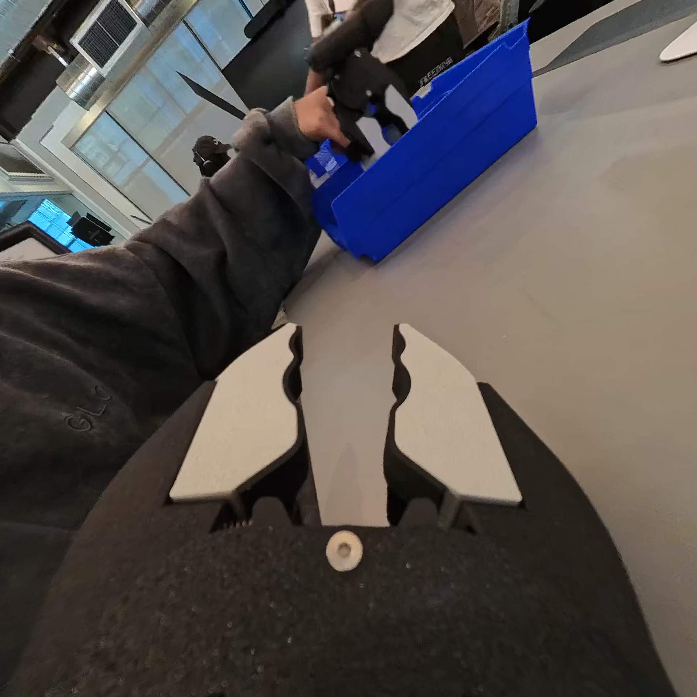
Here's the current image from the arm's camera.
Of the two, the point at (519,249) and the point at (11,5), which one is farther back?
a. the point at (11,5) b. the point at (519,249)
a
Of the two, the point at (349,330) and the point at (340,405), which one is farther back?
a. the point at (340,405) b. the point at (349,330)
b
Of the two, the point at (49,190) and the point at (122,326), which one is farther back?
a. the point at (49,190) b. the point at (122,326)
a
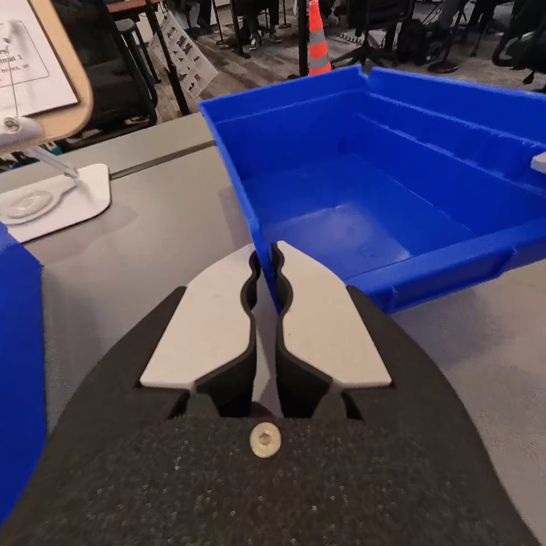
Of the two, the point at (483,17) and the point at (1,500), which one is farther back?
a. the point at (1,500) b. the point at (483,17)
b
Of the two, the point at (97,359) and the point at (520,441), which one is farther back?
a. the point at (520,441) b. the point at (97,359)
b
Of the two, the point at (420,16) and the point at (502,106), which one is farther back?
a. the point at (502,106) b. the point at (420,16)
b
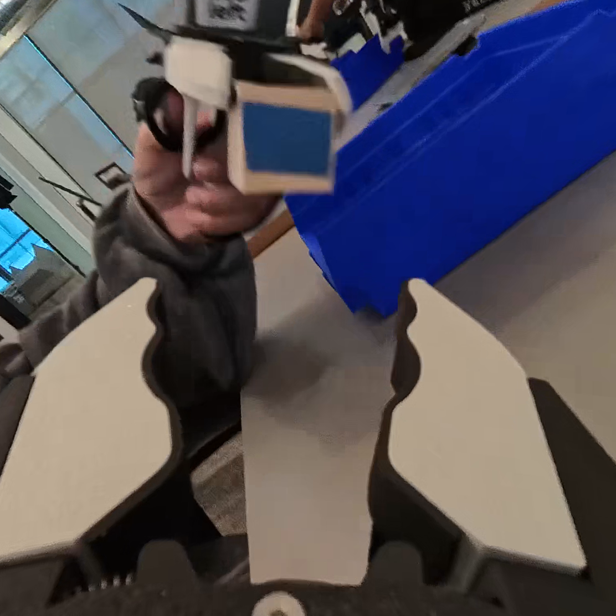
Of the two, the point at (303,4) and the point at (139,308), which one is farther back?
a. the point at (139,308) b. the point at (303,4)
b
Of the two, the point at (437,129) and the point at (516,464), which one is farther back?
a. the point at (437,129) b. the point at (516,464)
a
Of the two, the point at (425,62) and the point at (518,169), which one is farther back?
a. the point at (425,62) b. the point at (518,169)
a
